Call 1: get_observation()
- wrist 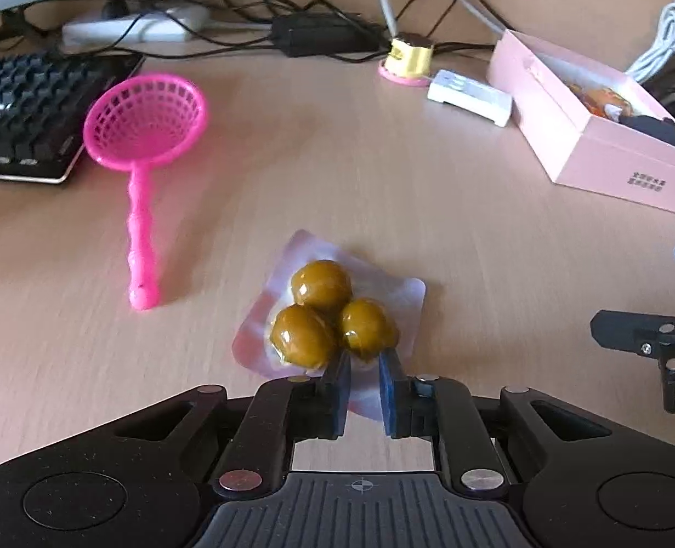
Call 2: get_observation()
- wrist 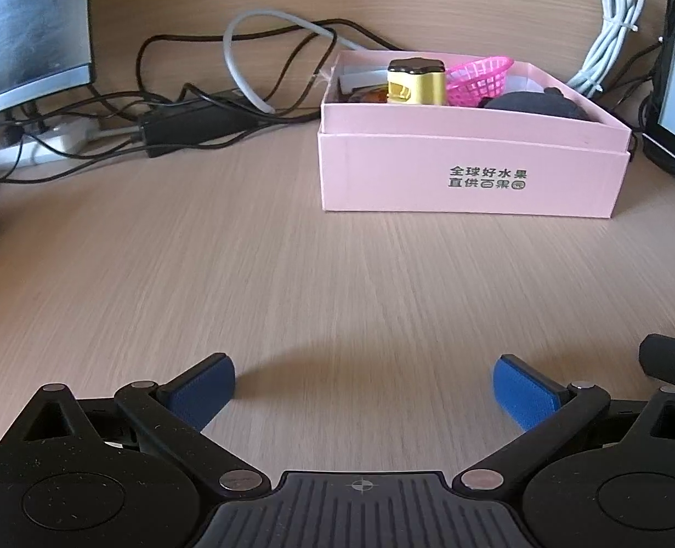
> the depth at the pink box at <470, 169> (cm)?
23.0 centimetres
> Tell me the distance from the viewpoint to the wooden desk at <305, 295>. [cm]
20.0 centimetres
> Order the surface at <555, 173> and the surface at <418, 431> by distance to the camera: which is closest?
The surface at <418, 431>
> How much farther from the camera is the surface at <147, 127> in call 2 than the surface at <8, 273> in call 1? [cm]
14.8 centimetres
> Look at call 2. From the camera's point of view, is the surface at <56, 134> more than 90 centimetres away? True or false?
False
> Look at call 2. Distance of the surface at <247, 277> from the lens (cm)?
21.3 centimetres
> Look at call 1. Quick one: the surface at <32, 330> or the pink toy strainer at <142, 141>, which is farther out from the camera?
The pink toy strainer at <142, 141>
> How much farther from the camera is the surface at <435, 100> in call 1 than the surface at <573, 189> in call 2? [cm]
11.8 centimetres
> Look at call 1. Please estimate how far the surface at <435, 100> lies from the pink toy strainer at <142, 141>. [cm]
25.7 centimetres
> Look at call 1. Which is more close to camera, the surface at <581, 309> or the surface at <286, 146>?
The surface at <581, 309>
